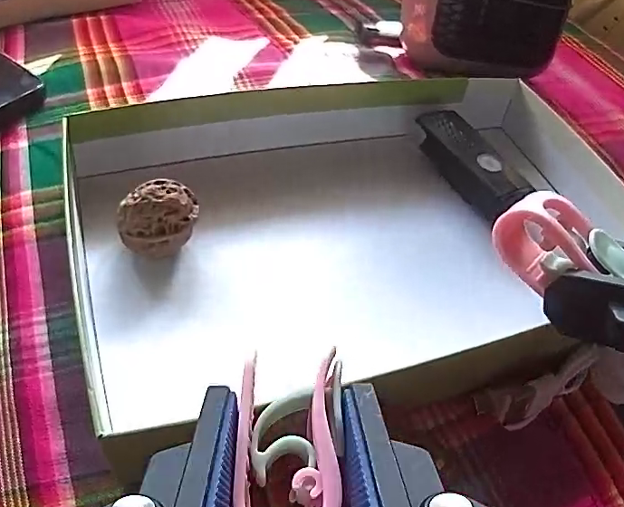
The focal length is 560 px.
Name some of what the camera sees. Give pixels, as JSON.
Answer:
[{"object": "pink clip", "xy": [287, 482]}]

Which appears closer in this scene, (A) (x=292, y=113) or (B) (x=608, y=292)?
(B) (x=608, y=292)

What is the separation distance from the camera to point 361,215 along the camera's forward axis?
24.2cm

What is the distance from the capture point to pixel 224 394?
0.112 metres

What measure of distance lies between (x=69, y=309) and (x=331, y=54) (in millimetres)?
236

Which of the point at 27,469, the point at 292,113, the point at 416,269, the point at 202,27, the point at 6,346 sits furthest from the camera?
the point at 202,27

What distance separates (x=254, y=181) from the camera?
0.247 m

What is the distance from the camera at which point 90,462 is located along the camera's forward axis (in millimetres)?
154

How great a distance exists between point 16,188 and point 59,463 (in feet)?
0.435

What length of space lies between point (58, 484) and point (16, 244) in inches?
4.11

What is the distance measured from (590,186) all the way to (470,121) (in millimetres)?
78

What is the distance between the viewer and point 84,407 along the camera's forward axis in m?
0.166

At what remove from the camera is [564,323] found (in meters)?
0.139

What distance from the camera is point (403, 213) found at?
24.7 centimetres

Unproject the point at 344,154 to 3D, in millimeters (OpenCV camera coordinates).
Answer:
(16, -48, 269)

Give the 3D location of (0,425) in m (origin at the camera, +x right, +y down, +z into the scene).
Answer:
(-0.101, 0.056, 0.156)

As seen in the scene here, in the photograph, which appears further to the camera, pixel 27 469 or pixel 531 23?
pixel 531 23

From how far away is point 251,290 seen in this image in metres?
0.207
